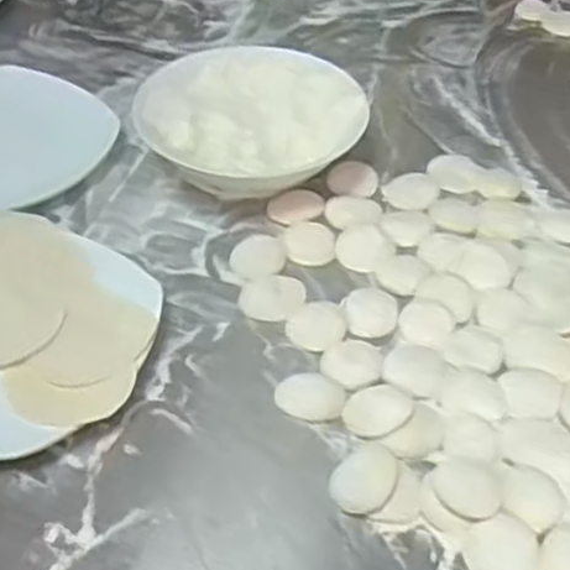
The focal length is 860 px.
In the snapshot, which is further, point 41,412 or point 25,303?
point 25,303

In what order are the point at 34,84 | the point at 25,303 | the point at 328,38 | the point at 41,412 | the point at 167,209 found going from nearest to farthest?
1. the point at 41,412
2. the point at 25,303
3. the point at 167,209
4. the point at 34,84
5. the point at 328,38

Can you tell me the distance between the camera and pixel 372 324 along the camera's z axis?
21.93 inches

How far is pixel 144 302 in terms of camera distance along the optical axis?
0.54 metres

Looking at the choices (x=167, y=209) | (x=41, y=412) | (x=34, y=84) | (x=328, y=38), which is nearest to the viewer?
(x=41, y=412)

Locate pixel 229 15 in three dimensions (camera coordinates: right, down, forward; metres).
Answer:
(-0.057, -0.276, 0.884)

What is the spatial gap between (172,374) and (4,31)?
0.49 meters

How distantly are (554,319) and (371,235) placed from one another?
141 mm

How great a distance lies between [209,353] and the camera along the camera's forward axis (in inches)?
21.27

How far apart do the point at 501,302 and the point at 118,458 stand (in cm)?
26.8

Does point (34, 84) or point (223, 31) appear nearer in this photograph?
point (34, 84)

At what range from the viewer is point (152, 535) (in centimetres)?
44.7

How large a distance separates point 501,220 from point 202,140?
9.17 inches

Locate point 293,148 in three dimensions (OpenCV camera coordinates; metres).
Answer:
(0.006, -0.105, 0.664)

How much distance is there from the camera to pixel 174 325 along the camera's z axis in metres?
0.56

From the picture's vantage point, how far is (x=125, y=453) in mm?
484

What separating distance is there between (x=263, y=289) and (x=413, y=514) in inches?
7.32

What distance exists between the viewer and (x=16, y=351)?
51.9 centimetres

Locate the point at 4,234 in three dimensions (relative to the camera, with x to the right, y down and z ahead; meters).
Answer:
(-0.194, -0.035, 0.586)

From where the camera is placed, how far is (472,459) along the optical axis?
18.95 inches

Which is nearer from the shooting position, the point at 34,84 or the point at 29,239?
the point at 29,239

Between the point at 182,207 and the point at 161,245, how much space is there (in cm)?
4.6

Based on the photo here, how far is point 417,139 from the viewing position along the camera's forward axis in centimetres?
72.7
